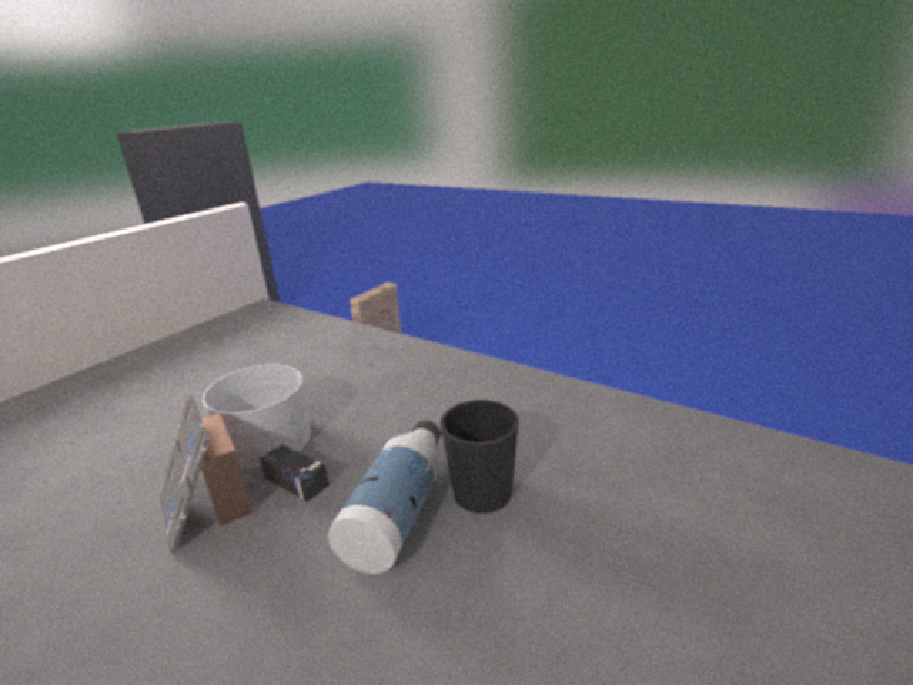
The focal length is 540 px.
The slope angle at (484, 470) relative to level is 85 degrees.
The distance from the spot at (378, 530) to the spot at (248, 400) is 0.308 metres.
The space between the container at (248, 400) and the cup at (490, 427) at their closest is 0.180 metres.
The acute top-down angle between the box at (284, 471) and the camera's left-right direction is 36 degrees.
